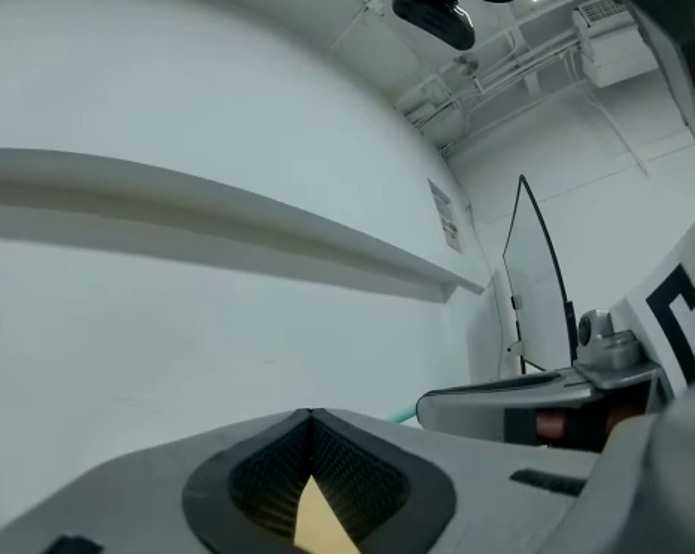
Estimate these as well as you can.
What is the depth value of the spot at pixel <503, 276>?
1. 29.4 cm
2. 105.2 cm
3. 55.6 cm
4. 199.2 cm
4. 199.2 cm
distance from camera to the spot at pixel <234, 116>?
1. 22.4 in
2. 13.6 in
1. 22.4 in
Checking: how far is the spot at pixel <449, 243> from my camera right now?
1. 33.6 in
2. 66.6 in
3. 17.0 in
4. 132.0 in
2. 66.6 in
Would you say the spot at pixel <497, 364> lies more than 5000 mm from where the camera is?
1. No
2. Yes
1. No
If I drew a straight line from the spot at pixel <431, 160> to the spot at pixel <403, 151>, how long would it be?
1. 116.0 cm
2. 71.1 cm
2. 71.1 cm
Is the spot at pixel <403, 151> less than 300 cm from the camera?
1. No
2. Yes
2. Yes
